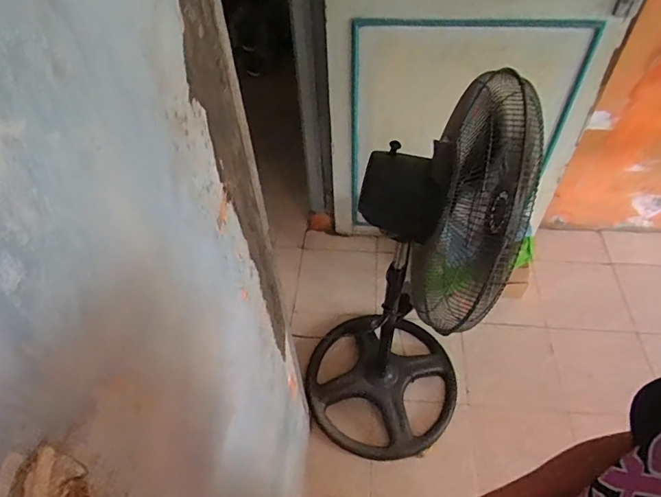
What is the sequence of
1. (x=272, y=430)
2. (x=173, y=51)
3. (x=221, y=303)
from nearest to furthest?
(x=173, y=51)
(x=221, y=303)
(x=272, y=430)

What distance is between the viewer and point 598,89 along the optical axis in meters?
1.293

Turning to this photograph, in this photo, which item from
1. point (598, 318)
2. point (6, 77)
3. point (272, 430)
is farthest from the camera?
point (598, 318)

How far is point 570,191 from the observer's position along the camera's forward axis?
5.484 ft

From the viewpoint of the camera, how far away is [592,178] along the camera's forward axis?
1624mm

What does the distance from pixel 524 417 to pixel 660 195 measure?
0.950m

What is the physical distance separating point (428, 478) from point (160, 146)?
1.299 metres

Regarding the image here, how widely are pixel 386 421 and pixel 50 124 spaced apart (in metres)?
1.377

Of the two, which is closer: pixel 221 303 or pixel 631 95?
pixel 221 303

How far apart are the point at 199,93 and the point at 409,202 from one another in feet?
1.812

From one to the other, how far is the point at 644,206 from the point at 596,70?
742mm

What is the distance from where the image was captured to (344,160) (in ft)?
5.675

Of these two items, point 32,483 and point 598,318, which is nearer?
point 32,483

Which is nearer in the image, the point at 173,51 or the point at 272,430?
the point at 173,51

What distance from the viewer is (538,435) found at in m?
1.389

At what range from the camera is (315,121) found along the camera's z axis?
1.646 meters

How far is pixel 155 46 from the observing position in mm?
350

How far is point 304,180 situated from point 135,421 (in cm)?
153.2

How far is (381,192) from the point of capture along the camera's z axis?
90.7 cm

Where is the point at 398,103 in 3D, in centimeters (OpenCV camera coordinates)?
(21.9, -46.9, 151.4)

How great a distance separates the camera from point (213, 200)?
49.2 centimetres

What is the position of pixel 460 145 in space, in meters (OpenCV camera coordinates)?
(0.242, -0.191, 0.867)

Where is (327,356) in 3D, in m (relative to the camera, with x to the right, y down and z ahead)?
(-0.011, 0.372, 1.604)
